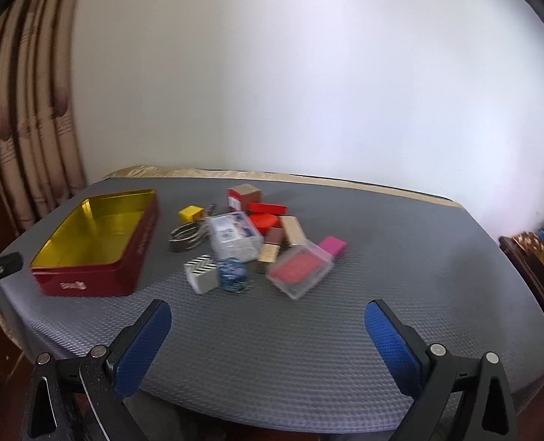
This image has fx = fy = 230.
The camera depth at the surface at (150, 333) is 0.076 m.
Relative to the camera, the surface at (344, 265) sits at a depth of 0.309 m.
Of the surface at (399, 149) and the surface at (326, 416), the camera is farther from the surface at (399, 149).
The surface at (325, 286) has a depth from the camera of 0.273 m.
Looking at the surface at (420, 96) and the surface at (292, 296), the one further back is the surface at (420, 96).
Measured point to point, the surface at (150, 333) and the surface at (399, 149) are 0.728 m apart.
